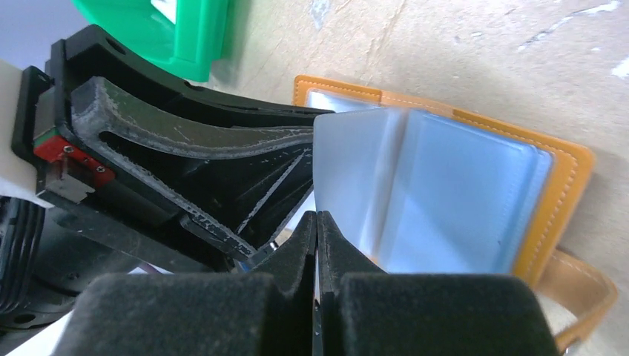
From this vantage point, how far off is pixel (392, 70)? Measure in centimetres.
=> Measured from the camera, pixel (392, 70) is 17.0 cm away.
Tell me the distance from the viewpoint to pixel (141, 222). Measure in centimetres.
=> From the viewpoint of this photo, pixel (141, 222) is 11.2 cm away.
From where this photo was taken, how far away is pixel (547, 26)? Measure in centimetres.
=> Along the camera's viewing axis, pixel (547, 26) is 12.0 cm out.
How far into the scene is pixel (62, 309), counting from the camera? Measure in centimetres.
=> The estimated depth of pixel (62, 309) from the camera is 12.8 cm.
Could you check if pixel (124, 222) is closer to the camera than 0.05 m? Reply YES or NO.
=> NO.
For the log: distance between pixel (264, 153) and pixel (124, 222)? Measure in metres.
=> The estimated distance from pixel (124, 222) to pixel (264, 153) is 0.058 m.
